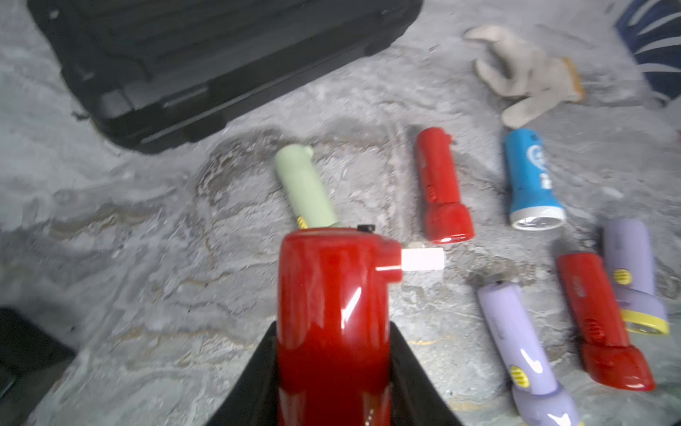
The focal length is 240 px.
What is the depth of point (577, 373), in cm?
25.8
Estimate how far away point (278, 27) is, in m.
0.207
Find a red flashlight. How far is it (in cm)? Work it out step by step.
Position in the image: (448, 216)
Edge pixels: (429, 128), (452, 242)
Size in pixels = √((452 - 429)² + (242 - 128)²) = 116 px
Physical size ≈ 12.1 cm
Distance from the camera = focal length · physical size / size in pixels = 240 · 12.1 / 116 = 25.0 cm
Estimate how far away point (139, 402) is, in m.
0.190
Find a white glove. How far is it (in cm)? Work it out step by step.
Position in the image: (544, 78)
Edge pixels: (509, 31), (544, 112)
Size in pixels = √((544 - 509)² + (112 - 31)²) = 88 px
Physical size ≈ 12.4 cm
Distance from the camera = focal length · physical size / size in pixels = 240 · 12.4 / 88 = 33.8 cm
